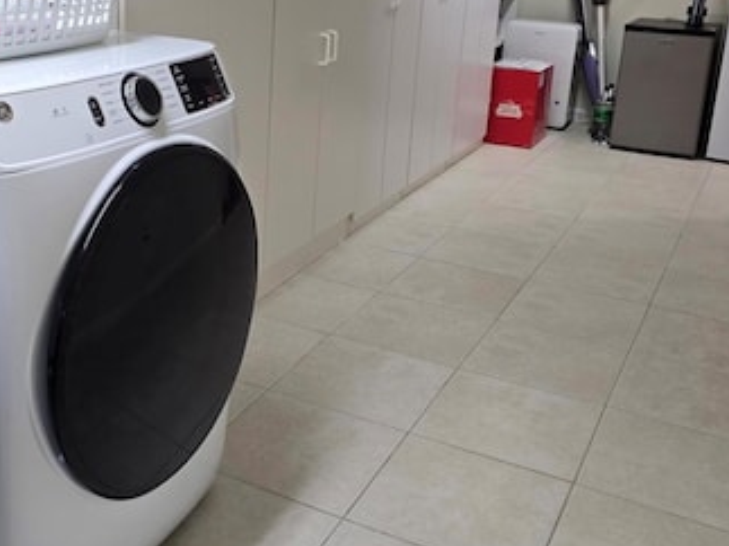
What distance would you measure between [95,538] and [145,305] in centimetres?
44

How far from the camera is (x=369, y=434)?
8.10 ft

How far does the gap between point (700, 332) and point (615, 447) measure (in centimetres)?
87

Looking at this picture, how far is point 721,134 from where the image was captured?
17.5ft

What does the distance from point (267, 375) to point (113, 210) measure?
1320 millimetres

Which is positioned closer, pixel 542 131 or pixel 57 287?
pixel 57 287

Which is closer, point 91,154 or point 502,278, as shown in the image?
point 91,154

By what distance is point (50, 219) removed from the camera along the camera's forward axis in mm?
1352

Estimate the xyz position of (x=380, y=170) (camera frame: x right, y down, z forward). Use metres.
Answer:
(0.06, -0.42, 3.85)

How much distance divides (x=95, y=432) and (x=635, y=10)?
511 cm

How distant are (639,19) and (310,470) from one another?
14.2 ft

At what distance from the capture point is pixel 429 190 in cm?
442

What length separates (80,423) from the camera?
4.89 ft

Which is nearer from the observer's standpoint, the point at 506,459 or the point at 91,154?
the point at 91,154

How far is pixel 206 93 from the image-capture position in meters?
1.69

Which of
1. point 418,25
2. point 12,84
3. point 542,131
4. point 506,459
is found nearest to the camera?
point 12,84

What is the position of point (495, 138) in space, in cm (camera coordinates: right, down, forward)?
(72, -76, 536)

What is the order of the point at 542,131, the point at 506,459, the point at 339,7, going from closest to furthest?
the point at 506,459, the point at 339,7, the point at 542,131

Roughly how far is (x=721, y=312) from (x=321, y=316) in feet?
4.50

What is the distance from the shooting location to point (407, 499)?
2.24 meters

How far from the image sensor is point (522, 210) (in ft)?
14.0

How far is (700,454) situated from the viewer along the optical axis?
2.55m

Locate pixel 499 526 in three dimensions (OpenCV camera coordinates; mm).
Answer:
(285, 546, 2185)
